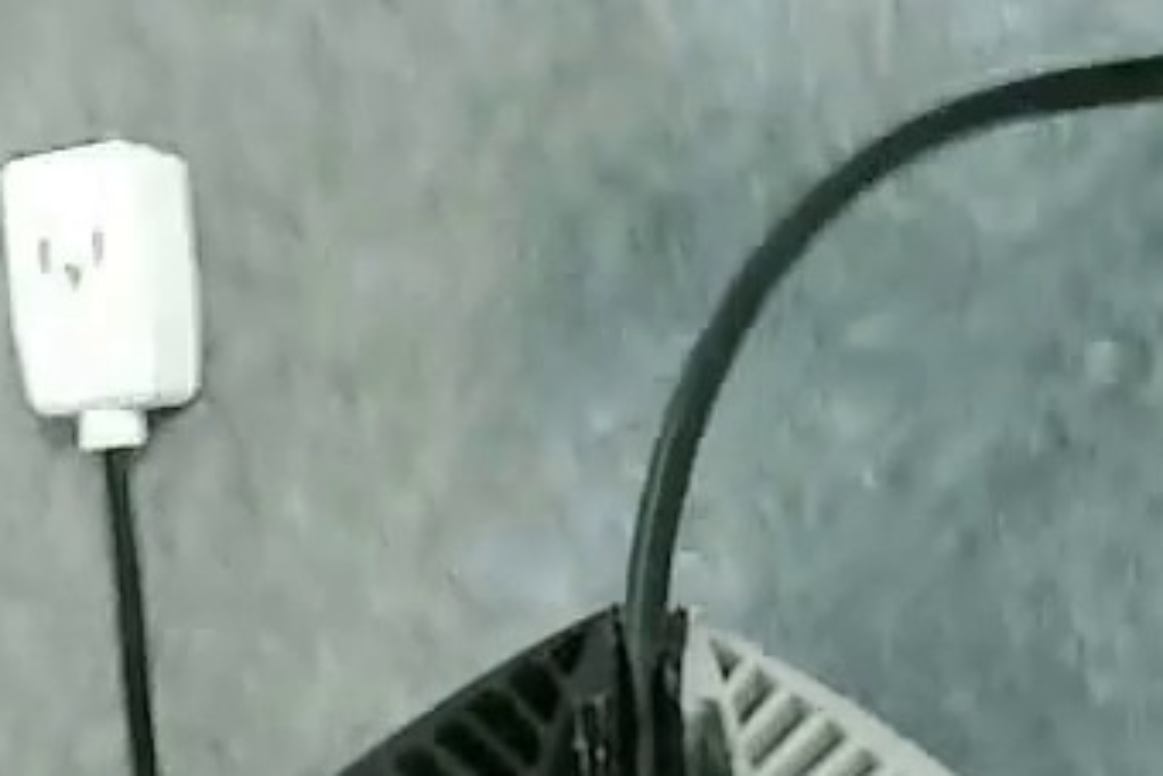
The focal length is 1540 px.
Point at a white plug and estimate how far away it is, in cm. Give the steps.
Pixel: (97, 217)
Edges: (90, 146), (118, 445)
Size in pixels = √((118 − 90)² + (445 − 146)²) = 300 px
Real size ≈ 5.5 cm
Depth = focal length × real size ÷ size in pixels = 1540 × 5.5 ÷ 300 = 28.2 cm
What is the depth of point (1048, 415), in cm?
25.0
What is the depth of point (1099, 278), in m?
0.248
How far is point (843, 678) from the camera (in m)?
0.260
